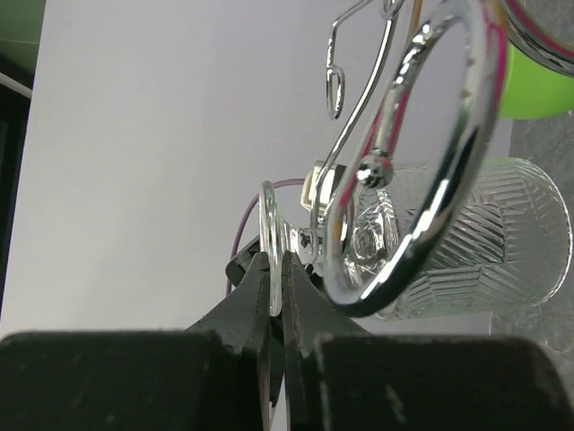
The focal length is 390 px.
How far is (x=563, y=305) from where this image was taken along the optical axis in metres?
0.490

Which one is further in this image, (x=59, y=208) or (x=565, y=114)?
(x=59, y=208)

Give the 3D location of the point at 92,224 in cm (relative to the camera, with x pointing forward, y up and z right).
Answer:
(76.6, -1.7, -38.8)

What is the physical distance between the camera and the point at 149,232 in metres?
0.762

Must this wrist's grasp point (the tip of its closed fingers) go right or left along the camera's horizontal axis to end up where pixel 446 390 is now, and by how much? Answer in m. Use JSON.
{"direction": "right", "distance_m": 0.016}

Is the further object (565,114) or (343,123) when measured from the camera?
(343,123)

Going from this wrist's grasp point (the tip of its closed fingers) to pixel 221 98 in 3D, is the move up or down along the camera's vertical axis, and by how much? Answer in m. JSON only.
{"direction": "up", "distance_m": 0.249}

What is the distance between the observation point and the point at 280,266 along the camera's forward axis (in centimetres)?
12.7

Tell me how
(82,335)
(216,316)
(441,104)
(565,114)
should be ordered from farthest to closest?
1. (441,104)
2. (565,114)
3. (216,316)
4. (82,335)

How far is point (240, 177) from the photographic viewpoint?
0.760m

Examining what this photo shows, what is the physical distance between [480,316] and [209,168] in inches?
23.26

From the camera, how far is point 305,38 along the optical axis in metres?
0.763

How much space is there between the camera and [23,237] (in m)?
0.770

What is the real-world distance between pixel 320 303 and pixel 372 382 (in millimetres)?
62

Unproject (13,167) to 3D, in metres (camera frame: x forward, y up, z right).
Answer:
(2.156, 0.272, -1.552)

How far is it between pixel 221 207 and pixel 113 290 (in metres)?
0.272

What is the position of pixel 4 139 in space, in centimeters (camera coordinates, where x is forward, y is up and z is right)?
(211.9, 42.2, -157.1)

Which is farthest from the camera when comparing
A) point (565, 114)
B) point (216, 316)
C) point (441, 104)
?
point (441, 104)

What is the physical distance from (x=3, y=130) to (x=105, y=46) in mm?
1817

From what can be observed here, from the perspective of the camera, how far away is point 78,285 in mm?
764

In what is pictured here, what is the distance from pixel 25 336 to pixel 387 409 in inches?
1.27

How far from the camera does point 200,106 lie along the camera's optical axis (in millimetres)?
765

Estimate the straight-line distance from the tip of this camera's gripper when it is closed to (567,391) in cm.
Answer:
50.4

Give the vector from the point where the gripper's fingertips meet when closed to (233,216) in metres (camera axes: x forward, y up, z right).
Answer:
(0.609, 0.015, -0.101)

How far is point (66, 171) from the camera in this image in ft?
2.526

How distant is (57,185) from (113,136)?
15.0 cm
